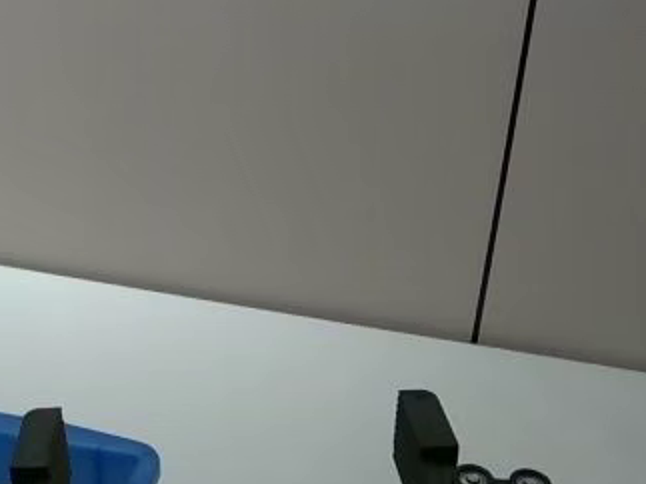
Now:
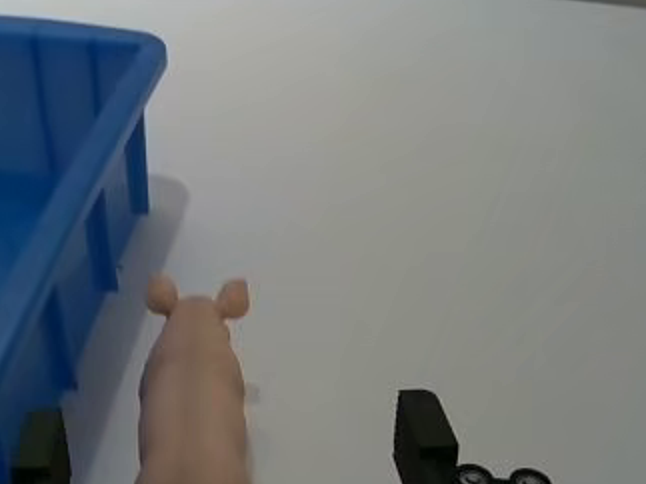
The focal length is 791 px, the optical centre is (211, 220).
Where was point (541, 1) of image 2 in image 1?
[516, 355]
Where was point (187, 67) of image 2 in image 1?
[190, 425]
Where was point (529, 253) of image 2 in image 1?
out of view
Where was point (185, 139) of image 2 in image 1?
out of view
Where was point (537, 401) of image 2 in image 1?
out of view
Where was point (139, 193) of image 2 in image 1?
out of view
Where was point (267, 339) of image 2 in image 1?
out of view
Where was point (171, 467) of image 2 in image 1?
out of view
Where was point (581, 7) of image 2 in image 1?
[553, 363]
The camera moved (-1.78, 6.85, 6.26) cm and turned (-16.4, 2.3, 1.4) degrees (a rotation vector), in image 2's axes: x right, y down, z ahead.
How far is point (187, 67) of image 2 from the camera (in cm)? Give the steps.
In image 1: (190, 425)
Lens distortion: small
With the camera's turn undone = (190, 425) rotated by (16.4, -2.3, -1.4) degrees = (161, 195)
Parallax in y = 195 - 67 = 128 px
Pixels from centre = 195 - 220 = -25 px
Depth = (focal length · move down - pixels from centre · move ahead) / parallax = (791 · 6.85 - (-25) · 6.26) / 128 = (5418.35 - (-156.5)) / 128 = 5574.85 / 128 = 43.6 cm
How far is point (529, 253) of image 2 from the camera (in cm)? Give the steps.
In image 1: out of view, so can't triangulate
Estimated depth ≈ 32.0 cm
